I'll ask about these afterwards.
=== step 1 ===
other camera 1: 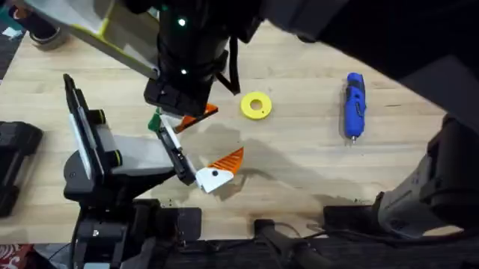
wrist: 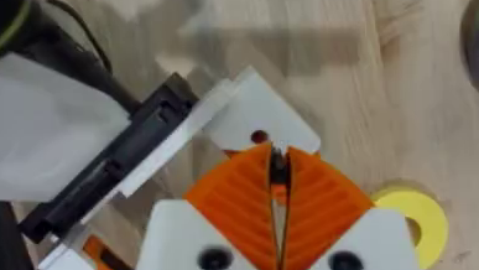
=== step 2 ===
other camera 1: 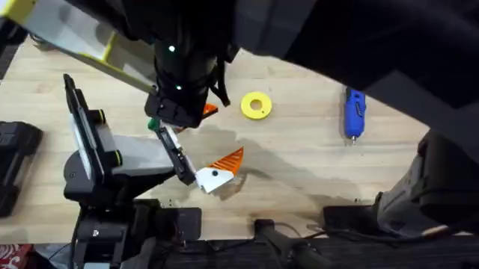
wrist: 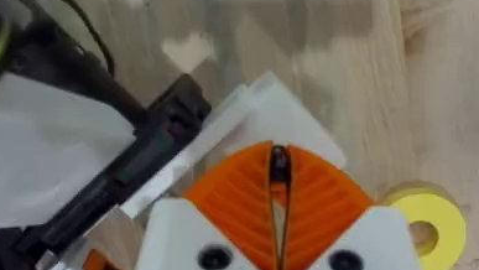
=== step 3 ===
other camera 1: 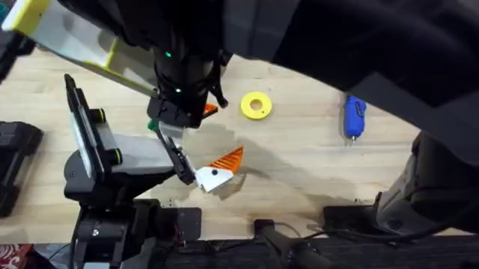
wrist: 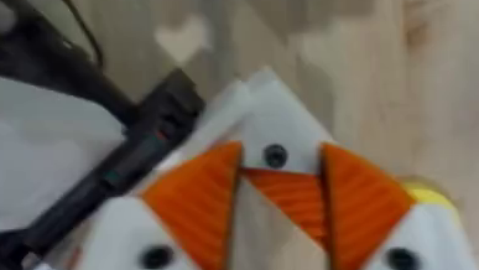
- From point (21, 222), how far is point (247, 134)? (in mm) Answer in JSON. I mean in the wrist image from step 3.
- {"answer_mm": 94}
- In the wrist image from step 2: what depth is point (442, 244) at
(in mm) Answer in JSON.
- {"answer_mm": 402}
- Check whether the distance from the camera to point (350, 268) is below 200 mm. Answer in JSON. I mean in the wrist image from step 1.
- {"answer": true}
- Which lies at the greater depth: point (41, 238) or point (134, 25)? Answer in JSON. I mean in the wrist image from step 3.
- {"answer": "point (134, 25)"}
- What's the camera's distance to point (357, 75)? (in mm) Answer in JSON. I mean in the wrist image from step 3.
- {"answer_mm": 371}
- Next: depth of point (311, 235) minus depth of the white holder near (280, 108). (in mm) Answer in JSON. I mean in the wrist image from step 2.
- {"answer_mm": -47}
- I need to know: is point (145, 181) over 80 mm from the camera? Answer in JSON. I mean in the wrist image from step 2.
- {"answer": true}
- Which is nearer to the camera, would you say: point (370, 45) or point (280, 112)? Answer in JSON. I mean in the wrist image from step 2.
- {"answer": "point (280, 112)"}
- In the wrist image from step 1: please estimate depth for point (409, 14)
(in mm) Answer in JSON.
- {"answer_mm": 397}
